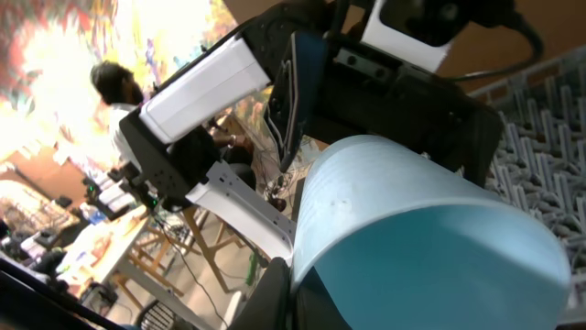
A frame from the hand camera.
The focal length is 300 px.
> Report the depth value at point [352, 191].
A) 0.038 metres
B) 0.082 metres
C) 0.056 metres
B) 0.082 metres
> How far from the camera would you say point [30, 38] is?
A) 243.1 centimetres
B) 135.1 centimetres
A) 243.1 centimetres
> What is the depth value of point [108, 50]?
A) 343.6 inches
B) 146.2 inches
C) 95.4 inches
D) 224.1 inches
C) 95.4 inches
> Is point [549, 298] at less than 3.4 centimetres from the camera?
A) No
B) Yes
A) No
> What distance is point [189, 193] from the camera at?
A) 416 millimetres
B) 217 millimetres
A) 416 millimetres
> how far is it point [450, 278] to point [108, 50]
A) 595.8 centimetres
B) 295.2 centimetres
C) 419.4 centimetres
B) 295.2 centimetres
